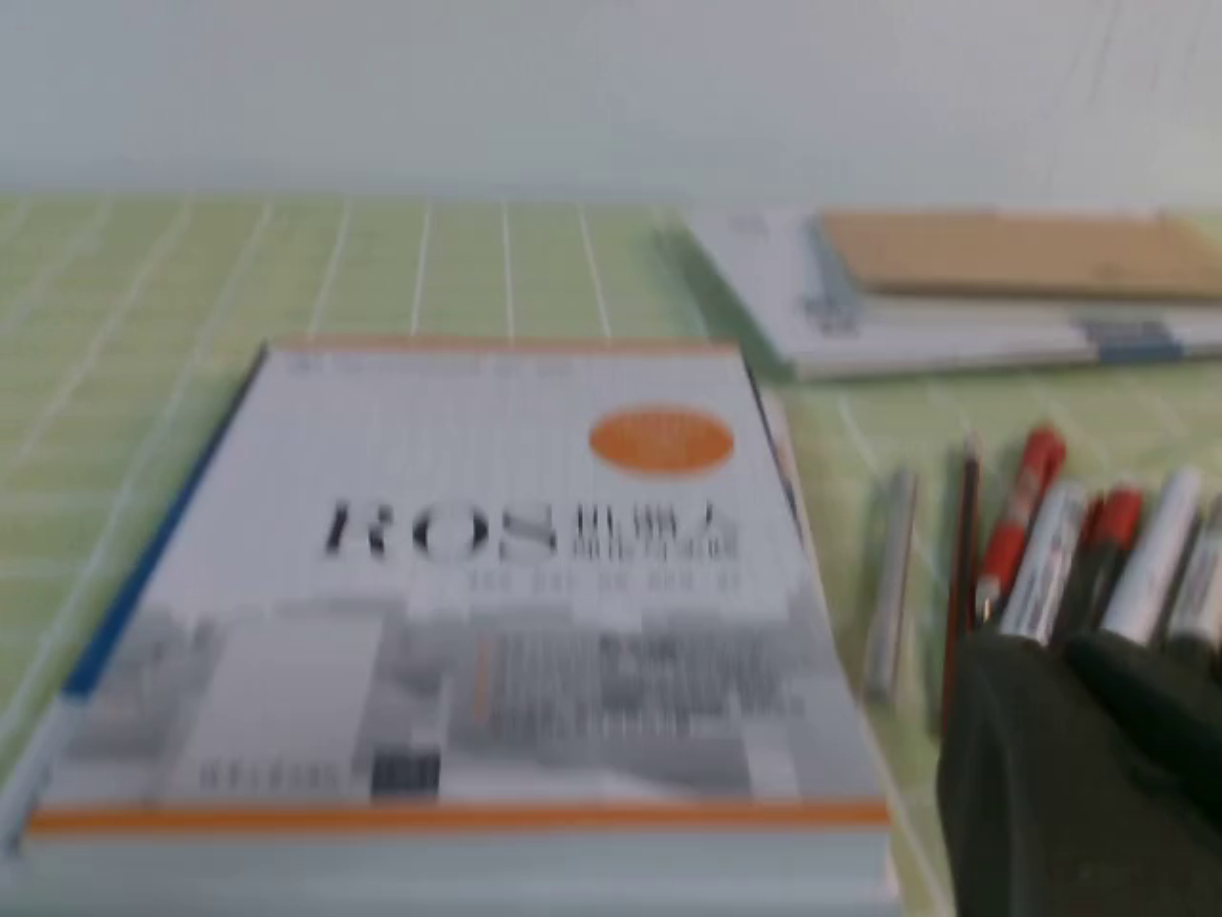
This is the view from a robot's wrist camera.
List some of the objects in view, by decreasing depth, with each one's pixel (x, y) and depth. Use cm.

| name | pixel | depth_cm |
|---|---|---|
| brown cardboard notebook | [927, 253] | 59.1 |
| red marker pen | [1043, 455] | 45.7 |
| red marker pen | [1104, 551] | 40.2 |
| dark red pencil | [963, 572] | 39.4 |
| white marker pen | [1135, 610] | 36.7 |
| gray pen | [883, 639] | 36.4 |
| white marker pen | [1032, 608] | 36.4 |
| white book | [419, 621] | 31.3 |

